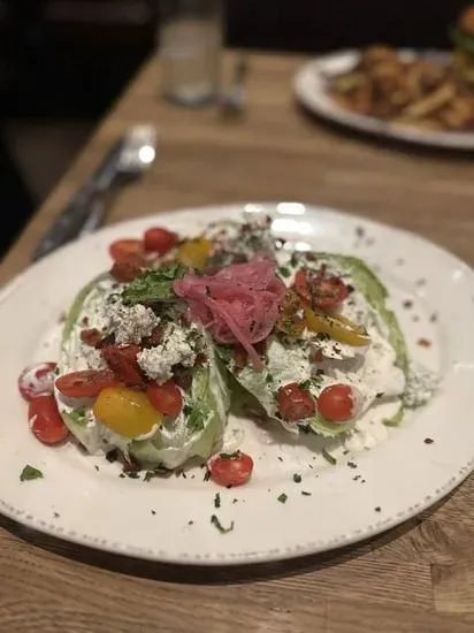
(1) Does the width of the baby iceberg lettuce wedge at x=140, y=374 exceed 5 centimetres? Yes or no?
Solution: Yes.
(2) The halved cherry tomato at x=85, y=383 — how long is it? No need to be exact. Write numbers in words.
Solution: Three centimetres.
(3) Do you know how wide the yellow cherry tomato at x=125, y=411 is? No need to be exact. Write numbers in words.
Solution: Two centimetres.
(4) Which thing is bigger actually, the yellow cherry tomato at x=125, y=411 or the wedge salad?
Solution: The wedge salad.
